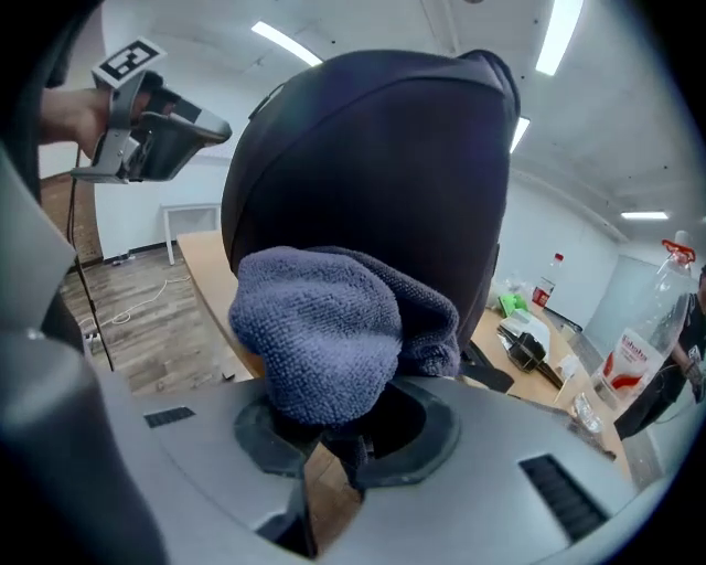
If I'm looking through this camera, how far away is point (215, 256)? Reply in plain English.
Close to 33.5 centimetres.
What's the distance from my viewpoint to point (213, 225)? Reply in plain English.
Looks like 250.4 centimetres.
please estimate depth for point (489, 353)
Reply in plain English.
Roughly 21.2 centimetres from the viewpoint.
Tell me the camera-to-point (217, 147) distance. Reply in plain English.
That's 193.6 centimetres.
